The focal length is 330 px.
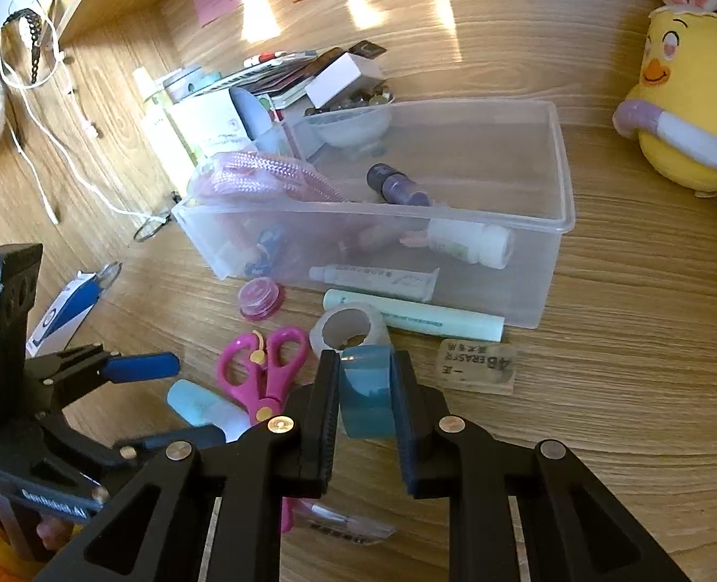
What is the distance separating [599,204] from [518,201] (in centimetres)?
7.0

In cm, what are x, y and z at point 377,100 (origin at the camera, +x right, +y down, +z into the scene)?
(2.1, -21.2, 32.7)

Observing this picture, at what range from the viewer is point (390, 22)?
29.7 cm

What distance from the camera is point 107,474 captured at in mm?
87

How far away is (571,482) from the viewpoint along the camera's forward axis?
5.3 centimetres

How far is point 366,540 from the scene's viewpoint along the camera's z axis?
0.109 metres

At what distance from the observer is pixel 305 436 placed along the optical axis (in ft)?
0.244

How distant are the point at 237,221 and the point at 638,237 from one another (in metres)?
0.276

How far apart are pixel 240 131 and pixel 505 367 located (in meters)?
0.344

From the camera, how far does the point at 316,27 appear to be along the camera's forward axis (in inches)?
13.01

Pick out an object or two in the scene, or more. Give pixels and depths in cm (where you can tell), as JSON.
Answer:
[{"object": "scissors", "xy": [264, 364], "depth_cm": 18.6}, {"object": "blue tape roll", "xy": [366, 386], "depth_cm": 11.4}, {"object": "white roll", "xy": [348, 333], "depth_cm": 17.9}, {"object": "yellow chick plush", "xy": [689, 99]}, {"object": "bin", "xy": [554, 223], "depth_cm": 10.7}, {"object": "eraser", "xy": [478, 366], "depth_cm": 14.5}]

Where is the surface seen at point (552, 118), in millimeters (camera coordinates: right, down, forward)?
(127, -111, 168)

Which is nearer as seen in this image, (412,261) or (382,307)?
(412,261)

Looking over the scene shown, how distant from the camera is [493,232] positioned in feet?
0.410

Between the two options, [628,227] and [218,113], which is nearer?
[628,227]

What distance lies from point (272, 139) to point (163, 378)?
0.236 m

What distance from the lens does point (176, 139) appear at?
1.111 feet

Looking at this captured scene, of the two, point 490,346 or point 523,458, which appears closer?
point 523,458
